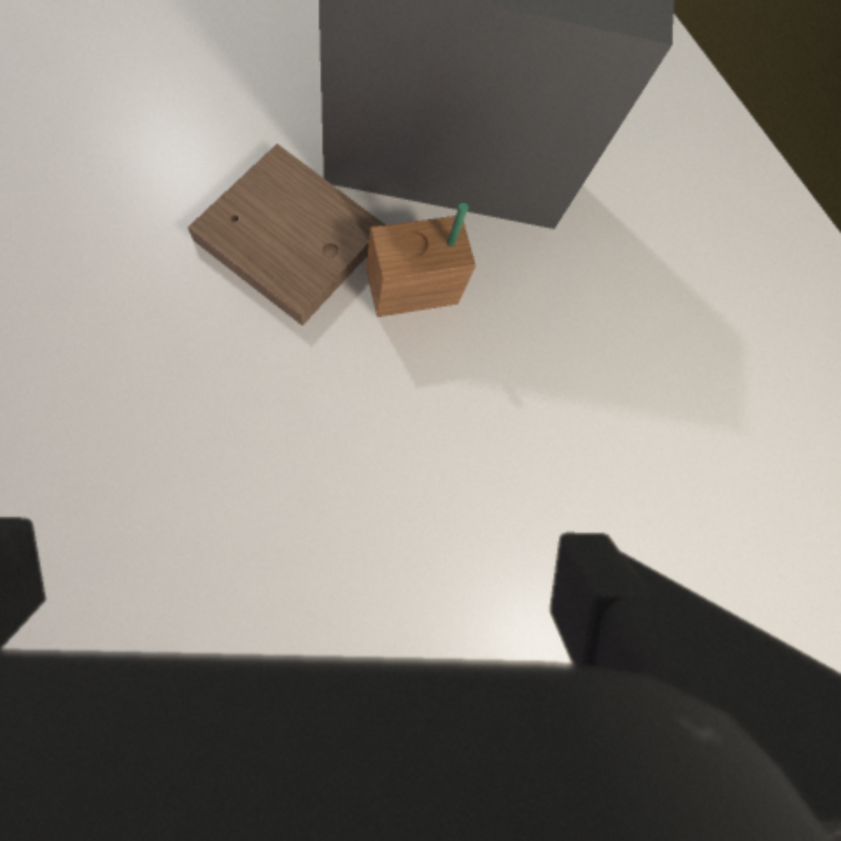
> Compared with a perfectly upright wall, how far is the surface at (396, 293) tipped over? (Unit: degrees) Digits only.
0
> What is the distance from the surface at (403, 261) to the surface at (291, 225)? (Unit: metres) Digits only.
0.095
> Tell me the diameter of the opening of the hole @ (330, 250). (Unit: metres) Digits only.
0.011
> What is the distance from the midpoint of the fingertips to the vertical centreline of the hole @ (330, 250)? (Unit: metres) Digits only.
0.214
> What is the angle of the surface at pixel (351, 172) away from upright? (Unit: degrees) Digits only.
0
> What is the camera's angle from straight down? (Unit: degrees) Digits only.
17
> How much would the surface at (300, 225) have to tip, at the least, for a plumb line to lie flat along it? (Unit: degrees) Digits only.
90
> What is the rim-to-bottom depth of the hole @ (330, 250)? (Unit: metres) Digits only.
0.003
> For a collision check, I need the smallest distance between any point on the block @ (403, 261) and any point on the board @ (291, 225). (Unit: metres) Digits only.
0.007
